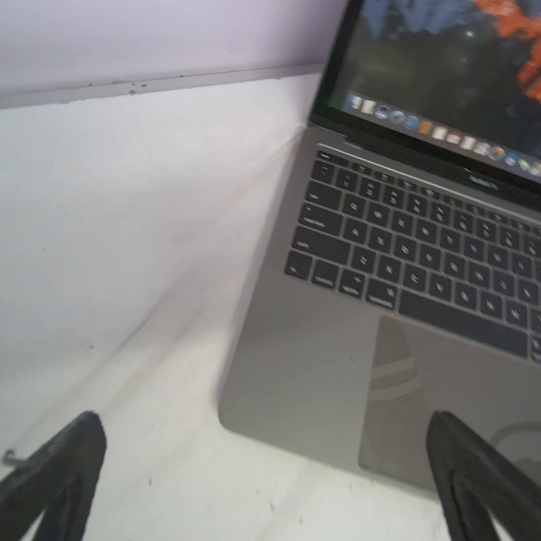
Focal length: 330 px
In the eye-in-hand camera, how far vertically is the laptop at (522, 134) from the gripper's approach line?
Answer:
Up by 4.9 cm.
Given the gripper's current pointing direction, how far ahead of the fingertips is the laptop at (522, 134)?
Answer:
18.1 cm.
Find the left/right offset of the laptop at (522, 134) relative to the tips of the gripper.
Answer:
Right by 18.1 cm.
